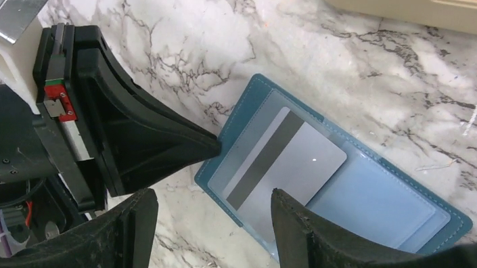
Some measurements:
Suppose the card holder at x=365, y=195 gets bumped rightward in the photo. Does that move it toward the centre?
No

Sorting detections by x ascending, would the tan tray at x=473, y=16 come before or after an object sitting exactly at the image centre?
After

